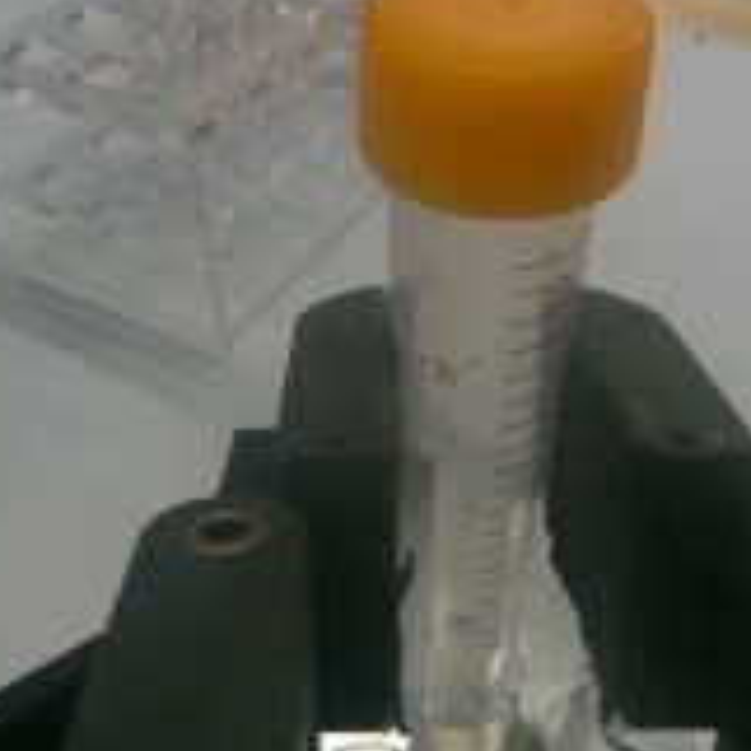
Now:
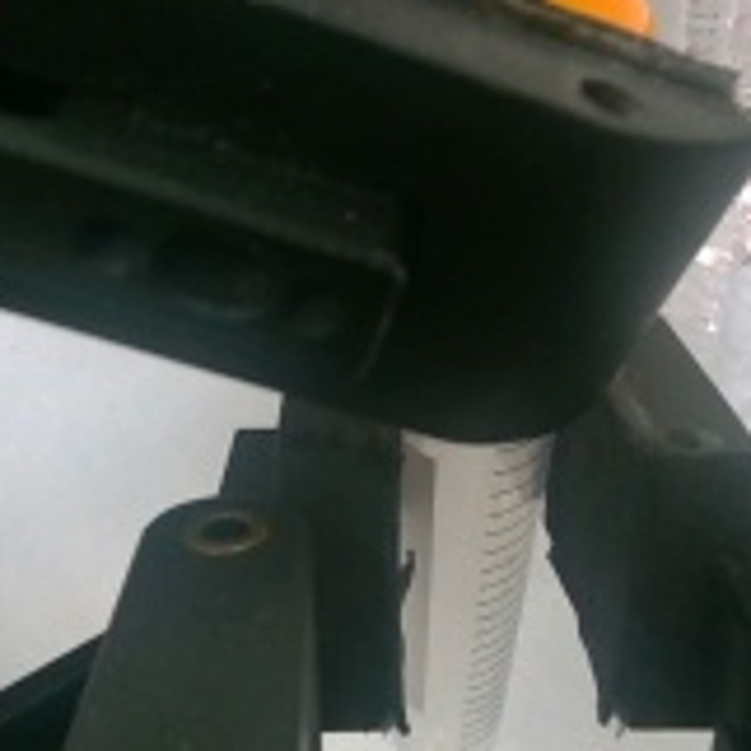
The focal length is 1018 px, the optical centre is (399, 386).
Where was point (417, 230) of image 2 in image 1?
moved
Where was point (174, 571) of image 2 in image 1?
on the gripper
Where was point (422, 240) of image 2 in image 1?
moved
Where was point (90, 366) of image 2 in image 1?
out of view
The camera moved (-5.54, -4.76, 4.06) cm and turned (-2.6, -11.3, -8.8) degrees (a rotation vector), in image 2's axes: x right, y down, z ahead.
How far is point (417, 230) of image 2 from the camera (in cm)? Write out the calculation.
In image 1: it moved, so can't triangulate
Depth by eye ≈ 6.8 cm
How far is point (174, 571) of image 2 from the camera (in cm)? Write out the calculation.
In image 1: it moves with the camera, so can't triangulate
Depth by eye ≈ 6.8 cm
